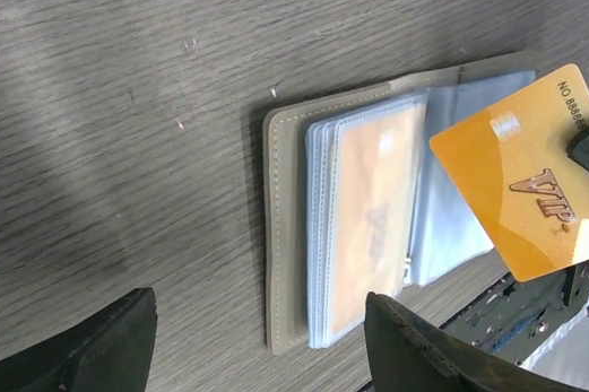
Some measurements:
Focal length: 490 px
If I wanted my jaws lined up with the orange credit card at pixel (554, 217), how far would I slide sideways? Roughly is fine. right: 12cm
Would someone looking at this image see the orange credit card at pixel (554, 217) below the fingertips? no
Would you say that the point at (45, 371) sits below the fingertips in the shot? yes
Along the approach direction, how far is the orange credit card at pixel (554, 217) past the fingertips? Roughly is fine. 5cm
